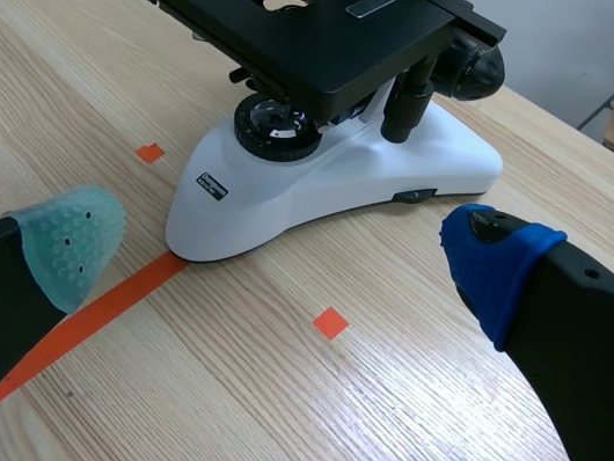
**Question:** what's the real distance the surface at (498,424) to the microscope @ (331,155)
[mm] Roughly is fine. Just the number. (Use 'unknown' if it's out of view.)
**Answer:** 221

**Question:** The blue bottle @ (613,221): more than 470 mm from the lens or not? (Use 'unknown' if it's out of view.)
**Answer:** unknown

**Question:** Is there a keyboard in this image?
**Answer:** nope

